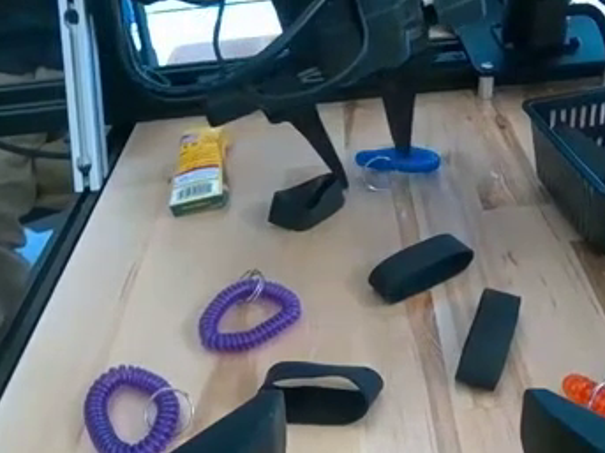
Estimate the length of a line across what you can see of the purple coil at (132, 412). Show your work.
Physical size ~ 4.1 cm
Opposite edges: (98, 447), (164, 381)
Size in pixels = sqrt((164 - 98)**2 + (447 - 381)**2) = 93 px
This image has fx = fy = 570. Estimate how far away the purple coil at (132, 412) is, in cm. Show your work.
Depth = focal length * physical size / size in pixels = 570 * 4.1 / 93 = 25.1 cm
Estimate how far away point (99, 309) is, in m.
0.33
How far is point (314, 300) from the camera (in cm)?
32.3
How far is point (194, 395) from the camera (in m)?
0.28
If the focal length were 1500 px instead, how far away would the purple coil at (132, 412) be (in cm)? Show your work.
Depth = focal length * physical size / size in pixels = 1500 * 4.1 / 93 = 66.1 cm
